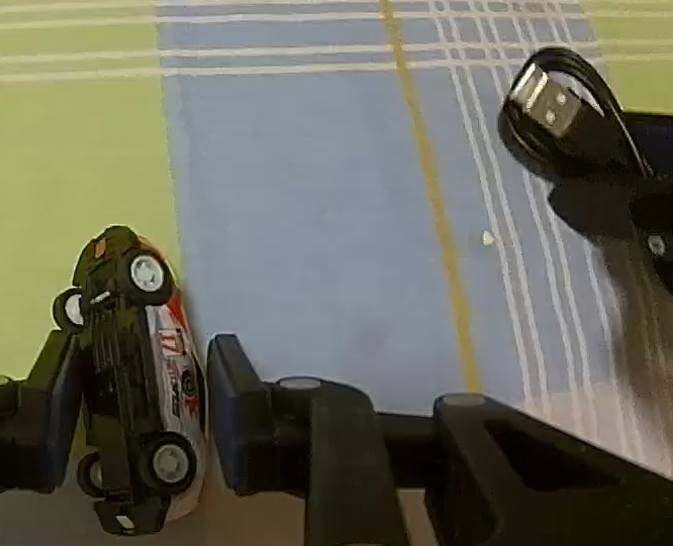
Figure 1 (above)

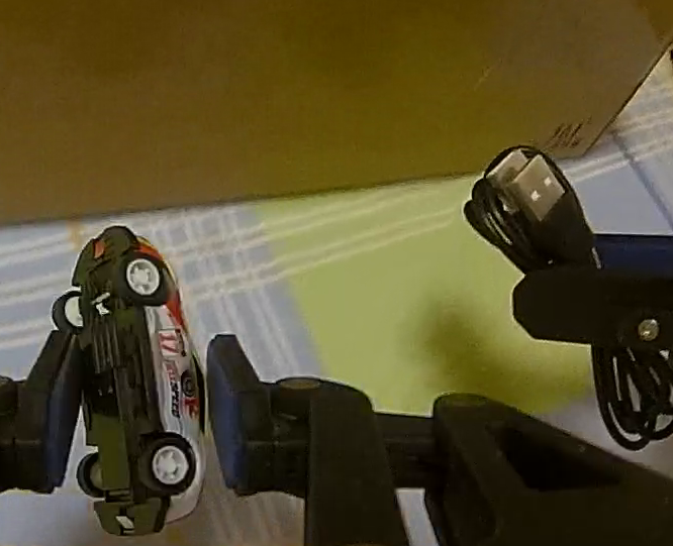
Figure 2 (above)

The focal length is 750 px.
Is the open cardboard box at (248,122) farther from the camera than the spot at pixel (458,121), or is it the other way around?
The spot at pixel (458,121).

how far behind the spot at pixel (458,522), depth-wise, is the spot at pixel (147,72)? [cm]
13.3 cm.

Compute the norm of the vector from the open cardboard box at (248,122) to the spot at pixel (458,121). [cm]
9.5 cm.

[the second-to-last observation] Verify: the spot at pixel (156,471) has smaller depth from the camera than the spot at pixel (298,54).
Yes.

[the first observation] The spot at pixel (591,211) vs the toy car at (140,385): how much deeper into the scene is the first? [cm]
5.7 cm.

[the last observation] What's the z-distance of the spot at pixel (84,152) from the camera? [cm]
24.9 cm.

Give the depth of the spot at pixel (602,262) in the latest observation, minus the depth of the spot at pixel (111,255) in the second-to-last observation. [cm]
4.4 cm.

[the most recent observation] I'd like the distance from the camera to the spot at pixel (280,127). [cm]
27.2 cm.

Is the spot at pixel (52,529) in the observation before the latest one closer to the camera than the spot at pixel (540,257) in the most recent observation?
Yes.

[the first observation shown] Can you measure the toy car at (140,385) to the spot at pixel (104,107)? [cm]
8.4 cm.

